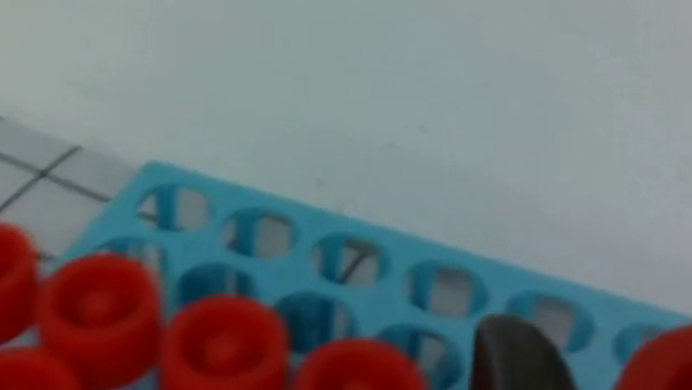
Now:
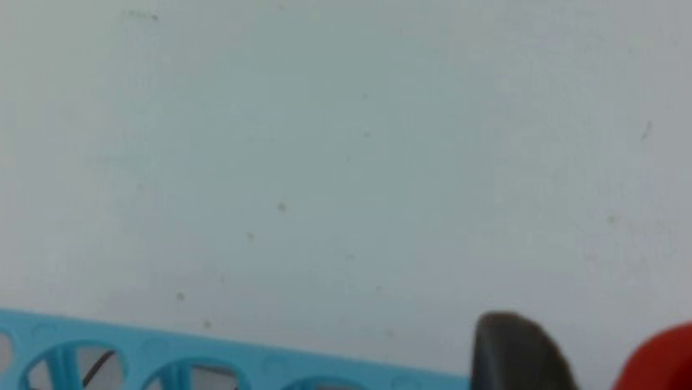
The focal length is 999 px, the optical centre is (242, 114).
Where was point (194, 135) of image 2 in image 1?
[362, 62]
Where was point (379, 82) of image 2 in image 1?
[521, 46]
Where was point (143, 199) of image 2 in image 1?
[308, 104]
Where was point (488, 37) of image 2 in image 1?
[617, 27]
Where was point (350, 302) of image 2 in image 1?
[461, 208]
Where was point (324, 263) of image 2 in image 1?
[446, 175]
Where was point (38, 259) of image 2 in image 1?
[211, 136]
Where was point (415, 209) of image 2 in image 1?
[530, 146]
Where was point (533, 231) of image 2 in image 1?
[620, 176]
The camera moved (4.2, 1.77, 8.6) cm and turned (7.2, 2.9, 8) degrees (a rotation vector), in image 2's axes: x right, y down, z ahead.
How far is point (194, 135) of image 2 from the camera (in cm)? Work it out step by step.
In image 1: (362, 62)
Lens distortion: small
Corrected for the turn = (362, 62) rotated by (-7.2, -2.9, -8) degrees = (311, 175)
Disparity in x = 311 - 194 = 117 px
Pixels from centre = 311 - 242 = 69 px
Depth = (focal length * move right - pixels from centre * move ahead) / disparity = (999 * 4.2 - 69 * 8.6) / 117 = (4195.8 - 593.4) / 117 = 3602.4 / 117 = 30.8 cm
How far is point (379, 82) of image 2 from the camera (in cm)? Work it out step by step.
In image 1: (521, 46)
Lens distortion: small
Corrected for the turn = (521, 46) rotated by (-7.2, -2.9, -8) degrees = (463, 137)
Disparity in x = 463 - 379 = 84 px
Pixels from centre = 463 - 242 = 221 px
Depth = (focal length * move right - pixels from centre * move ahead) / disparity = (999 * 4.2 - 221 * 8.6) / 84 = (4195.8 - 1900.6) / 84 = 2295.2 / 84 = 27.3 cm
